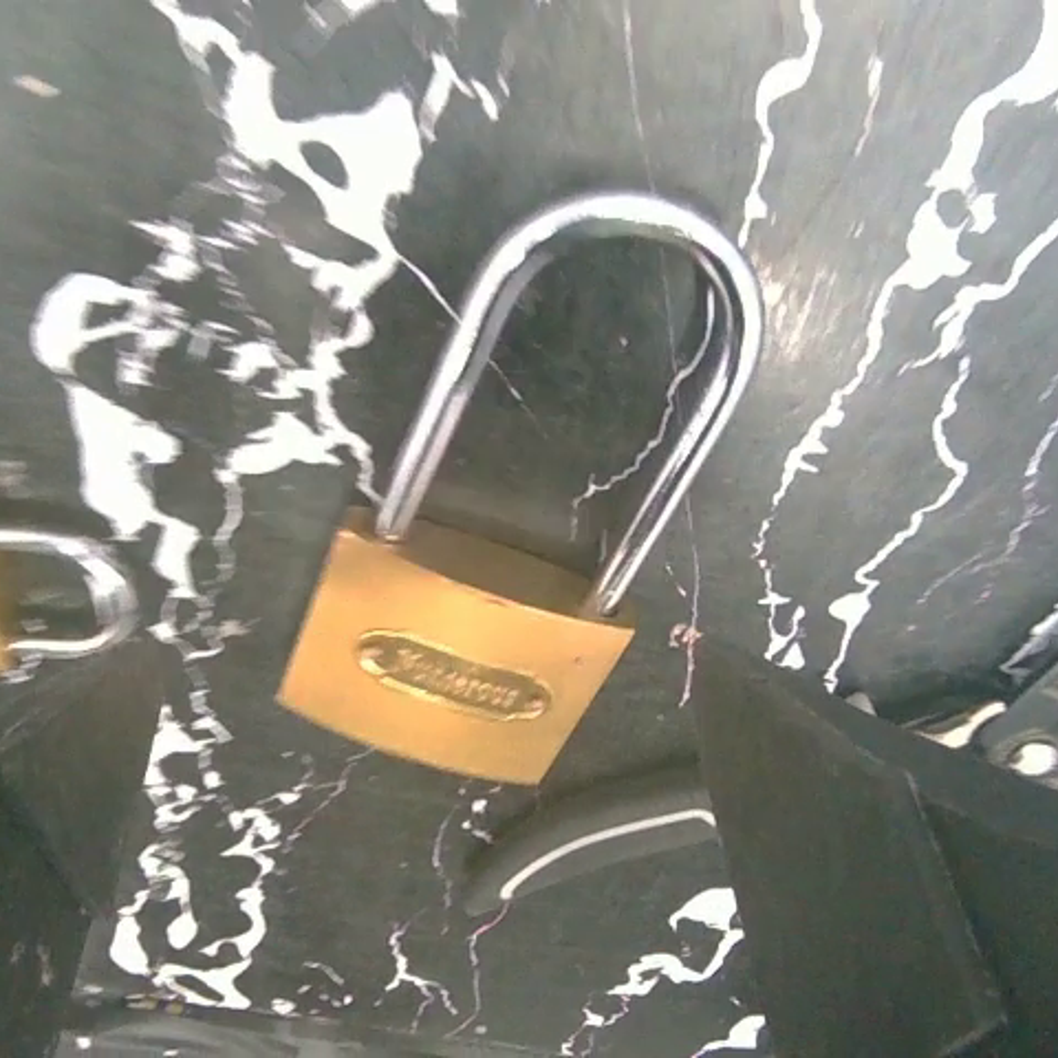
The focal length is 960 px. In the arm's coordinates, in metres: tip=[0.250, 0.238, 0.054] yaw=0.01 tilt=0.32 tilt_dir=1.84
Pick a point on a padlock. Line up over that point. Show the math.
Padlock: pixel (459, 644)
Going straight down, the gripper lands at: (436, 582)
Offset right in the picture ≈ 0.004 m
Offset up in the picture ≈ -0.013 m
Picture right, in the arm's axes = (cos(yaw), sin(yaw)) = (cos(0.01), sin(0.01)) = (1.000, 0.010)
Picture up, in the arm's axes = (-sin(yaw), cos(yaw)) = (-0.010, 1.000)
Move = offset right × picture right + offset up × picture up = 0.004 × (1.000, 0.010) + (-0.013) × (-0.010, 1.000) = (0.004, -0.013) m
Goal = tip + move = (0.250, 0.238) + (0.004, -0.013) = (0.254, 0.225) m
Distance to move = √(0.004² + (-0.013)²) = 0.014 m
Lined up before the move (within 0.02 m)? 0.014 < 0.02, so yes
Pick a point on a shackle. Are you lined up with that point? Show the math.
Shackle: pixel (609, 214)
Going straight down, the gripper lands at: (436, 582)
Offset right in the picture ≈ 0.025 m
Offset up in the picture ≈ 0.061 m
Picture right, in the arm's axes = (cos(yaw), sin(yaw)) = (cos(0.01), sin(0.01)) = (1.000, 0.010)
Picture up, in the arm's axes = (-sin(yaw), cos(yaw)) = (-0.010, 1.000)
Move = offset right × picture right + offset up × picture up = 0.025 × (1.000, 0.010) + 0.061 × (-0.010, 1.000) = (0.024, 0.061) m
Goal = tip + move = (0.250, 0.238) + (0.024, 0.061) = (0.274, 0.299) m
Distance to move = √(0.024² + 0.061²) = 0.066 m
Lined up (within 0.02 m)? 0.066 ≥ 0.02, so no
